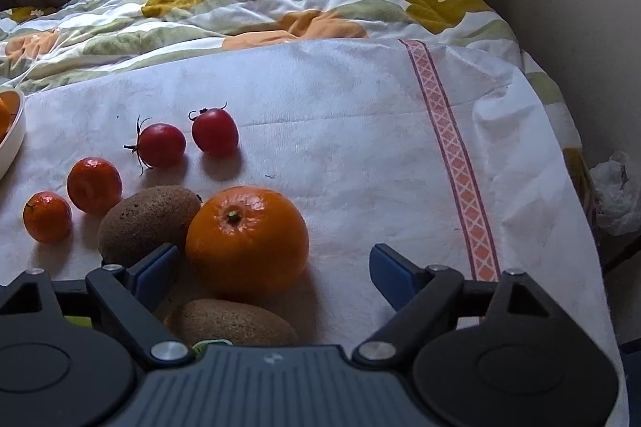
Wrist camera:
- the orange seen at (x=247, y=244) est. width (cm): 6
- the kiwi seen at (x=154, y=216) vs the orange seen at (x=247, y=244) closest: orange
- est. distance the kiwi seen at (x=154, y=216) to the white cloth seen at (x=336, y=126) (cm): 14
